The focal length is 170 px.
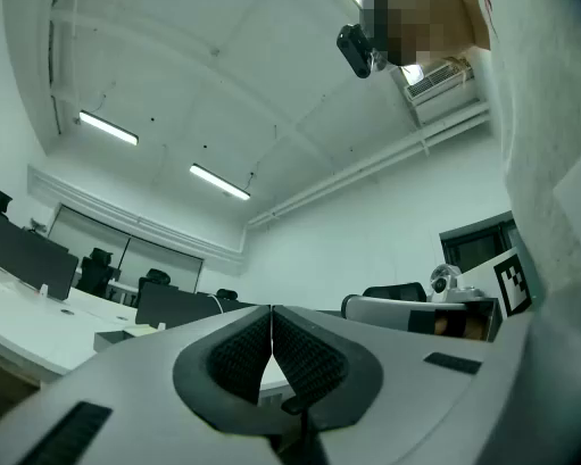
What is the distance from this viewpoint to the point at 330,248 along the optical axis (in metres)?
2.756

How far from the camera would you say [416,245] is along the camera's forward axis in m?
1.885

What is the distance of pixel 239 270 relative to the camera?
169.77 inches

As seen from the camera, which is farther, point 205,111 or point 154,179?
point 154,179

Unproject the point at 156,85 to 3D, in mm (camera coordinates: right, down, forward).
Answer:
(-1904, -2154, 1552)

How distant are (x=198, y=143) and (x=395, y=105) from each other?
3260mm

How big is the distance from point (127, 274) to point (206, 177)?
2674 mm

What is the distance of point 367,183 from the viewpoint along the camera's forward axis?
8.793ft

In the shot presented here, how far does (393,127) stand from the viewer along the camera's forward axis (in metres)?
2.217

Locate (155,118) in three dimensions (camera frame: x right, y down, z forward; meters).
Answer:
(-2.250, -1.934, 2.031)

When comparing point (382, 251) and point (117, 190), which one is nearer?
point (382, 251)

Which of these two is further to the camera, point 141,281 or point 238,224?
point 238,224

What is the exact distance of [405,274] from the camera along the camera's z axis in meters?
1.859

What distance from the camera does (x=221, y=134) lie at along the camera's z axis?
249.1 centimetres

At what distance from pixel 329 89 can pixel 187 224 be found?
380.4cm

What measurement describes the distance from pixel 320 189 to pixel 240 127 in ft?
5.533

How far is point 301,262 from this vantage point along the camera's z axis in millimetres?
3049

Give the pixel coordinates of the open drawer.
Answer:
(118, 338)
